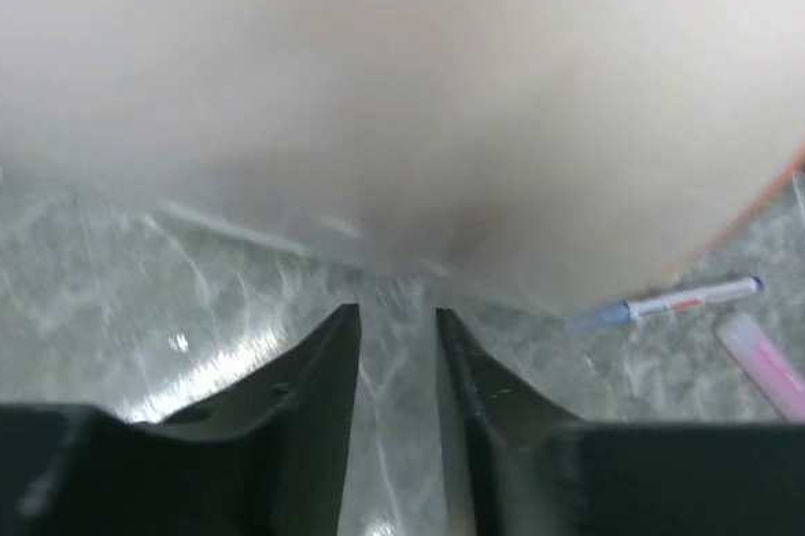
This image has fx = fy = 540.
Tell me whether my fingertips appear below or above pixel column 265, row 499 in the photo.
The fingertips appear above pixel column 265, row 499 in the photo.
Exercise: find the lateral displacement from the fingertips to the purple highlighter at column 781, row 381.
Roughly 213 millimetres to the right.
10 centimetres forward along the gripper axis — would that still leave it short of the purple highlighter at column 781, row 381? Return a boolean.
False
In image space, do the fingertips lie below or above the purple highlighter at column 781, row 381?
In the picture, the fingertips are above the purple highlighter at column 781, row 381.
